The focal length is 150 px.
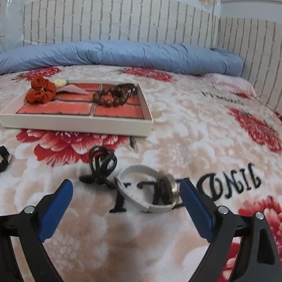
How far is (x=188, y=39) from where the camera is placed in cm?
107.3

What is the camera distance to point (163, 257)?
114mm

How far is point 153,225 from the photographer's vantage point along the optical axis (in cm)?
14.7

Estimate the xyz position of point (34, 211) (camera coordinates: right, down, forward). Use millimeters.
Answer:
(-59, 41, 60)

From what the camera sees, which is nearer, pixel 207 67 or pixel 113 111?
pixel 113 111

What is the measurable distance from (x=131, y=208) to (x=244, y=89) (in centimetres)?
104.7

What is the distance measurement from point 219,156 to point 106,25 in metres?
1.244

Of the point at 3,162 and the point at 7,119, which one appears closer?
the point at 3,162

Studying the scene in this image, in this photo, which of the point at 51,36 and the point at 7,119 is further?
the point at 51,36

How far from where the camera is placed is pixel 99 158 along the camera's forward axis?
0.620 feet

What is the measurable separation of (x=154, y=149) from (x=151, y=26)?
1215 millimetres

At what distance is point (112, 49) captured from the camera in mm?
724

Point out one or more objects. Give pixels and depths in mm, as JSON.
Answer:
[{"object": "tray", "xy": [77, 125], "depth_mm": 245}, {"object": "white-strapped watch", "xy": [149, 189], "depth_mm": 190}, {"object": "rolled blue quilt", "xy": [111, 58], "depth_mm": 727}]

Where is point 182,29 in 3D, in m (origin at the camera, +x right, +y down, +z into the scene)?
(0.410, -0.991, 1.005)

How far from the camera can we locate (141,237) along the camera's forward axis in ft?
0.433

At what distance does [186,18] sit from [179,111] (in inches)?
47.25

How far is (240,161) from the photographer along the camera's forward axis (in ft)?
0.840

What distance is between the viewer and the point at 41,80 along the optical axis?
1.027ft
